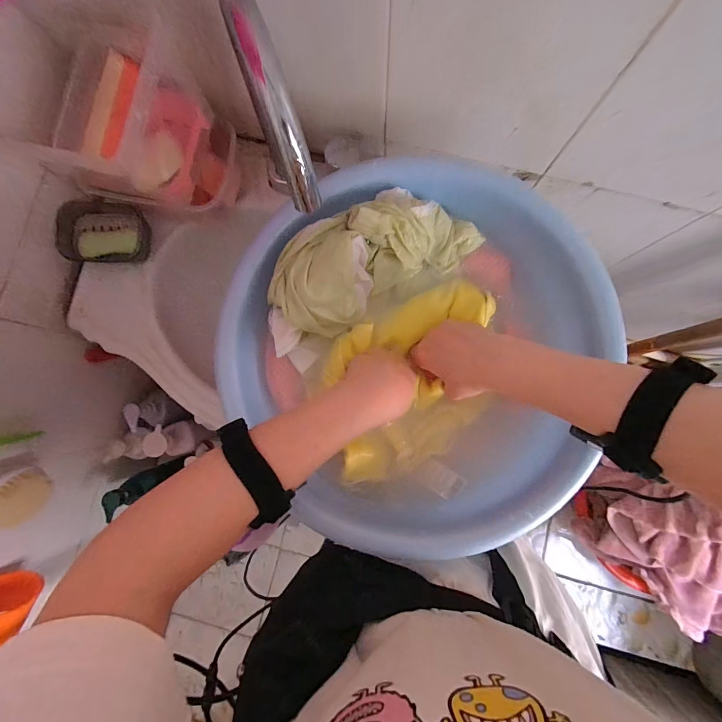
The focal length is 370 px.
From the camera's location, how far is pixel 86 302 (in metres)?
0.521

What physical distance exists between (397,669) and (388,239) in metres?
0.335

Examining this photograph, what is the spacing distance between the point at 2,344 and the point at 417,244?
0.514 meters

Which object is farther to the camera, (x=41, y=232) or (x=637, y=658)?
(x=637, y=658)

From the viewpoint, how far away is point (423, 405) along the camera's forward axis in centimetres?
40.6

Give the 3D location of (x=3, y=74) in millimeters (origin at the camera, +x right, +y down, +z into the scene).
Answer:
(-370, -296, 387)

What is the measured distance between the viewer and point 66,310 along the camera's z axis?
53.8 centimetres

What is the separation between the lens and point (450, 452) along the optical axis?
40.1 cm

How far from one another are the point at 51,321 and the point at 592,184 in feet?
2.427

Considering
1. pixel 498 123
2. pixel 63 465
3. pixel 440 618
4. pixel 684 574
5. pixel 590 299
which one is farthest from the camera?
pixel 684 574

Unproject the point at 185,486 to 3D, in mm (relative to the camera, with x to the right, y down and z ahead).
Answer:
(-114, 82, 244)

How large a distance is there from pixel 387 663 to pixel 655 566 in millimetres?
842

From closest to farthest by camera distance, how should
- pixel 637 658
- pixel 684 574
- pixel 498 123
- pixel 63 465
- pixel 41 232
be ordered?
1. pixel 498 123
2. pixel 41 232
3. pixel 63 465
4. pixel 684 574
5. pixel 637 658

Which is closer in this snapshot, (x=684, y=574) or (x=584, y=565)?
(x=684, y=574)

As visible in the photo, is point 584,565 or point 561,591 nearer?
point 561,591

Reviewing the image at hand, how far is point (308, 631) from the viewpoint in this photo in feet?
1.041

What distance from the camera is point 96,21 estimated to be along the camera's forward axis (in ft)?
1.231

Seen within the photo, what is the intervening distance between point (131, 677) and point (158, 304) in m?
0.473

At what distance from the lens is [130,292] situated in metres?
0.531

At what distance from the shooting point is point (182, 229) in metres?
0.535

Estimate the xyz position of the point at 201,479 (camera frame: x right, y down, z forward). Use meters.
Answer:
(-0.107, 0.079, 0.250)

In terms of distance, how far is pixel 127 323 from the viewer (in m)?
0.527

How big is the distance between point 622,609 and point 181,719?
1.278 meters
